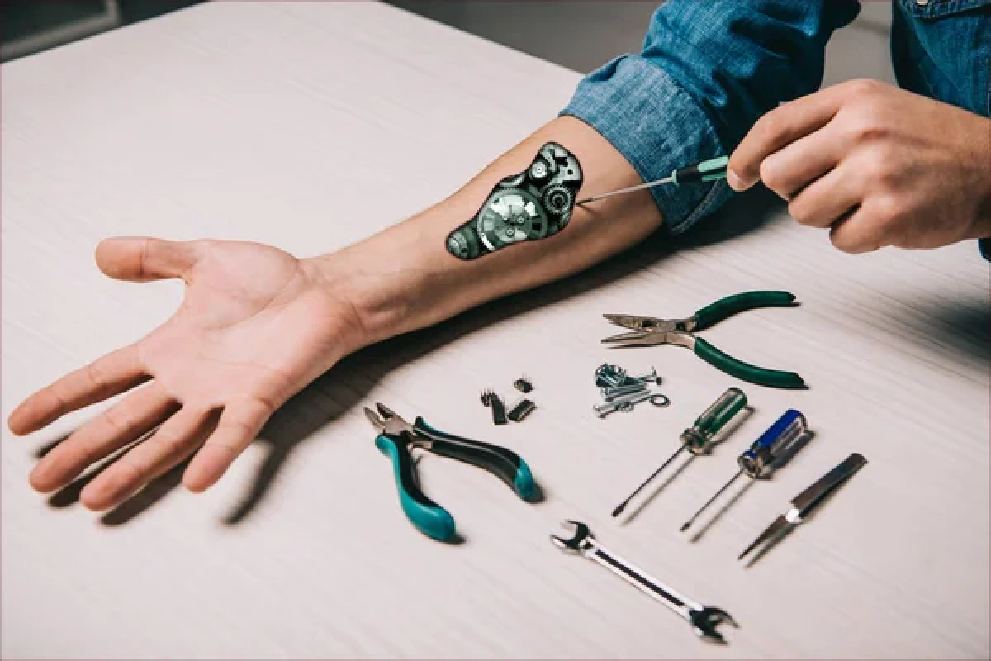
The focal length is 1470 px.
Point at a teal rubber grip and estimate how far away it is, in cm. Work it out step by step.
Position in the image: (483, 458)
Endpoints: (413, 423), (535, 485)
Size in the image = √((535 − 413)² + (485 − 423)²) = 137 px
Actual size ≈ 7.2 cm
Distance from the camera = focal length × actual size / size in the image = 1470 × 7.2 / 137 = 77.3 cm
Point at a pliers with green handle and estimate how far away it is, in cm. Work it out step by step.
Position in the image: (702, 347)
Endpoints: (603, 314), (803, 380)
Size in the image = √((803 − 603)² + (380 − 314)²) = 211 px
Actual size ≈ 12.4 cm
Distance from the camera = focal length × actual size / size in the image = 1470 × 12.4 / 211 = 86.4 cm
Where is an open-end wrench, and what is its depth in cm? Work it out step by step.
Position in the image: (644, 582)
Endpoints: (550, 536), (724, 638)
Size in the image = √((724 − 550)² + (638 − 536)²) = 202 px
Actual size ≈ 9.8 cm
Distance from the camera = focal length × actual size / size in the image = 1470 × 9.8 / 202 = 71.3 cm
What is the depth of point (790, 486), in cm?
77.0
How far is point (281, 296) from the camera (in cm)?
85.6
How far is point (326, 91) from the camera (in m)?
1.165
